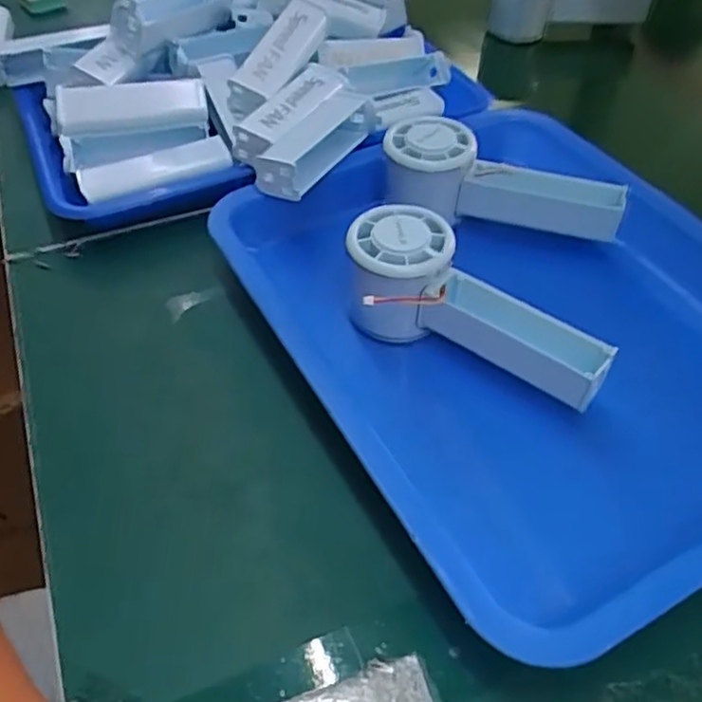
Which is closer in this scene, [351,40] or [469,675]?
[469,675]

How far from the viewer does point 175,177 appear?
0.463 meters

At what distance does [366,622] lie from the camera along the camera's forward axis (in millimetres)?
292

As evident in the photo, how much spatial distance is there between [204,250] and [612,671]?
327mm

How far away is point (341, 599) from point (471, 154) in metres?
0.271

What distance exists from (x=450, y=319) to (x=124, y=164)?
10.07 inches

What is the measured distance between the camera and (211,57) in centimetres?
51.0

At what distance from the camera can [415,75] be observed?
0.544m

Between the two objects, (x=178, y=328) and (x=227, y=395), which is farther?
(x=178, y=328)

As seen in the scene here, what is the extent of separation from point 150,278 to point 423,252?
185 millimetres

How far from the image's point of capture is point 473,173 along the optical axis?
1.415 feet

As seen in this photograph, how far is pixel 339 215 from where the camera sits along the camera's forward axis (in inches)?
17.79

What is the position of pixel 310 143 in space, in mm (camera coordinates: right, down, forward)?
(-26, -133, 442)

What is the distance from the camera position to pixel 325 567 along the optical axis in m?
0.308

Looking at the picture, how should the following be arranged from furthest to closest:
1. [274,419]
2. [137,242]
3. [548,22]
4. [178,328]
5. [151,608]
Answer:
[548,22] > [137,242] > [178,328] > [274,419] > [151,608]

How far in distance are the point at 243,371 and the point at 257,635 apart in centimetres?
13.7

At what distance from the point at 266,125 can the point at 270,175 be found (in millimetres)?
50

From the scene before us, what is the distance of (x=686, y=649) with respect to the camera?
28.6cm

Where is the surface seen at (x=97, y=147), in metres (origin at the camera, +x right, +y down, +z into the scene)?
(-0.175, -0.140, 0.473)

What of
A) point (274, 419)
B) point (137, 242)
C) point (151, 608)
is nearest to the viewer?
point (151, 608)

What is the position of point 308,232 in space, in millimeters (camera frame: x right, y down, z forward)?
(-27, -77, 448)

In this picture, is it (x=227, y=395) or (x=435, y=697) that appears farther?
(x=227, y=395)

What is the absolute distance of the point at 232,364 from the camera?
0.376m
